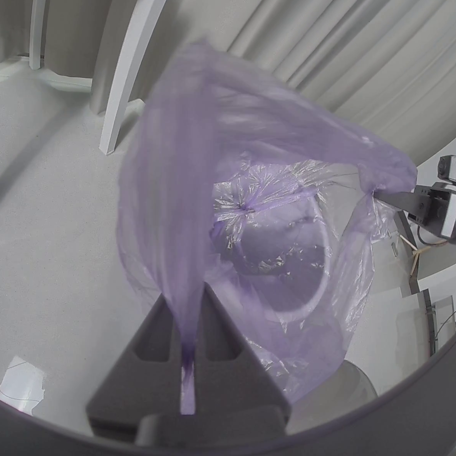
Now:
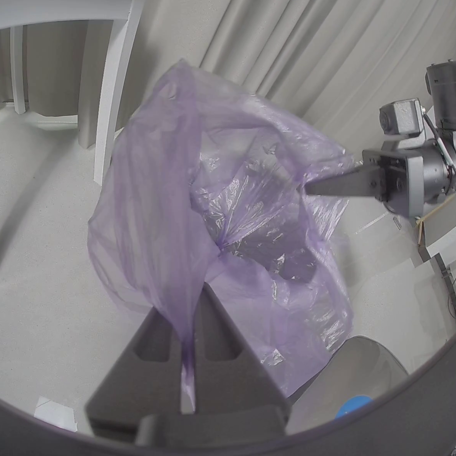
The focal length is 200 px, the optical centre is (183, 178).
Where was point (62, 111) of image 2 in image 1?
[77, 72]
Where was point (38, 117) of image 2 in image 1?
[52, 75]
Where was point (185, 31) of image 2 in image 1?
[221, 6]
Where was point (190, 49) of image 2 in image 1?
[223, 26]
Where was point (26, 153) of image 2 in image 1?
[33, 110]
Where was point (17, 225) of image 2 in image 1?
[12, 184]
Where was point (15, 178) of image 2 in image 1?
[17, 134]
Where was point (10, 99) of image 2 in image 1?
[26, 53]
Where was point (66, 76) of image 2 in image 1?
[87, 35]
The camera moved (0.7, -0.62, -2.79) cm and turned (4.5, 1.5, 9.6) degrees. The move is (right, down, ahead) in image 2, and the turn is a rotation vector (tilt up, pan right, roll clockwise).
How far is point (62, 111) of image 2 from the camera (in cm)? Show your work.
In image 1: (77, 72)
Lens distortion: too large to triangulate
Estimated depth: about 49.6 cm
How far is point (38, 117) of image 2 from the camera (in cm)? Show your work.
In image 1: (52, 75)
Lens distortion: too large to triangulate
Estimated depth: about 50.9 cm
